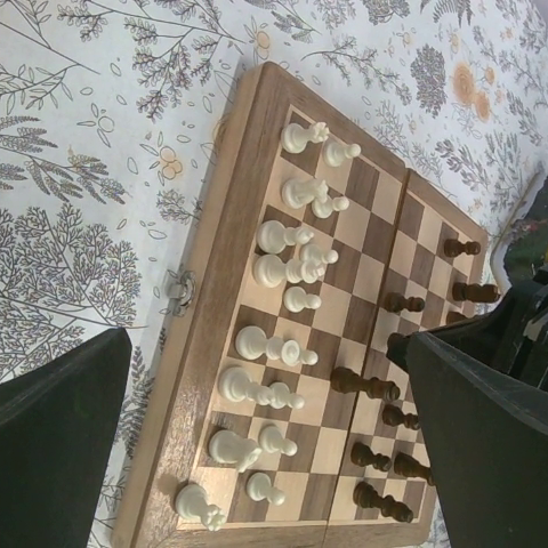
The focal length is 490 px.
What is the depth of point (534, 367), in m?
0.25
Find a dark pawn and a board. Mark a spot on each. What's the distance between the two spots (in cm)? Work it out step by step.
Dark pawn: at (364, 457), depth: about 34.8 cm
Board: at (320, 520), depth: about 33.0 cm
Gap across the image: about 4.9 cm
Depth gap = 34.8 - 33.0 = 1.8 cm
Total distance = sqrt(gap across the image^2 + depth gap^2) = sqrt(4.9^2 + 1.8^2) = 5.2 cm
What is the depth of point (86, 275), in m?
0.25
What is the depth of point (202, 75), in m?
0.29
